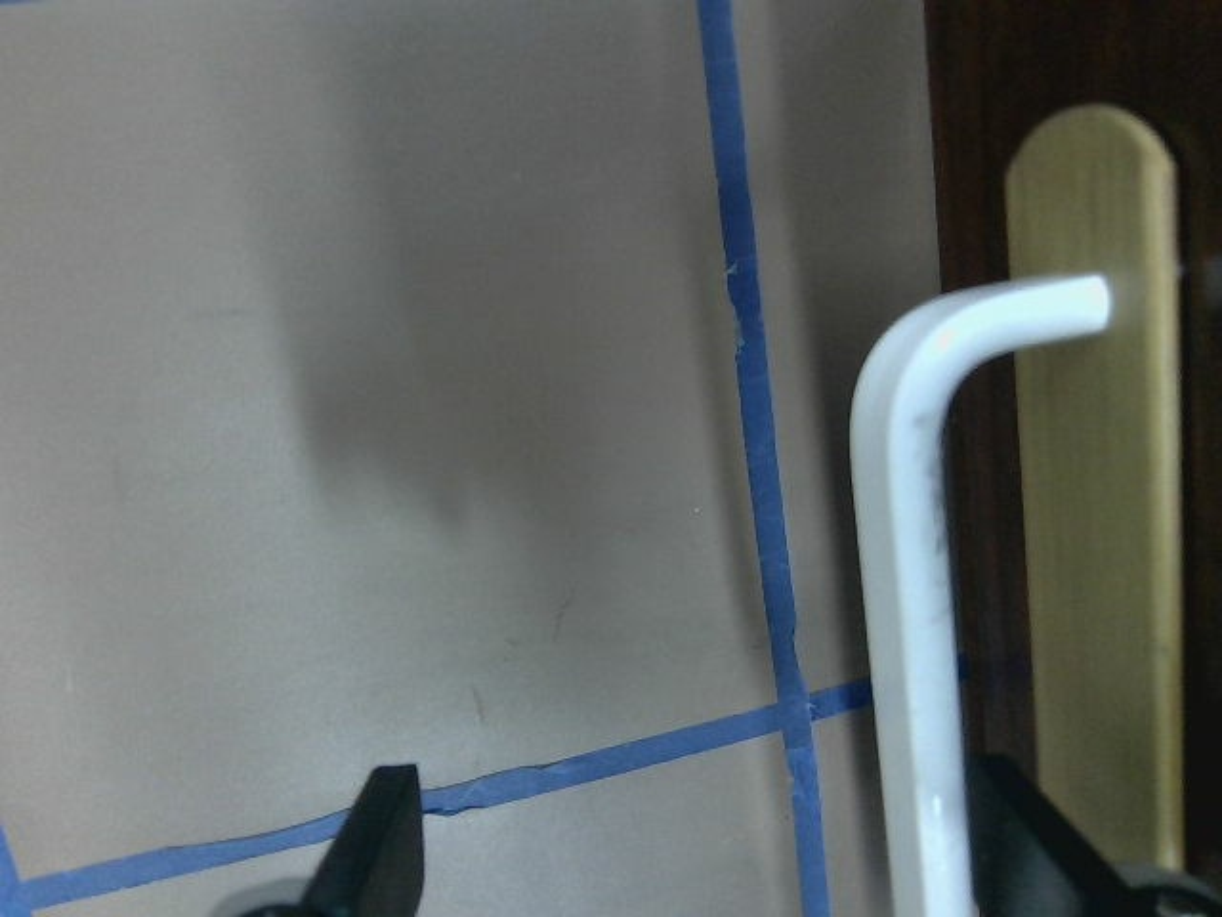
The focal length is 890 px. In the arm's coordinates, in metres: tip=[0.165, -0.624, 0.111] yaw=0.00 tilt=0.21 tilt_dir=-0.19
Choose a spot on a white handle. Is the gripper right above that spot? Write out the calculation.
White handle: at (907, 574)
Spot straight below the gripper: (582, 594)
Offset right in the picture ≈ 0.042 m
Offset up in the picture ≈ 0.035 m
Picture right, in the arm's axes = (cos(yaw), sin(yaw)) = (cos(0.00), sin(0.00)) = (1.000, 0.000)
Picture up, in the arm's axes = (-sin(yaw), cos(yaw)) = (0.000, 1.000)
Move = offset right × picture right + offset up × picture up = 0.042 × (1.000, 0.000) + 0.035 × (0.000, 1.000) = (0.042, 0.035) m
Target = tip + move = (0.165, -0.624) + (0.042, 0.035) = (0.207, -0.589) m
Distance to move = √(0.042² + 0.035²) = 0.055 m
Lined up (within 0.02 m)? 0.055 ≥ 0.02, so no
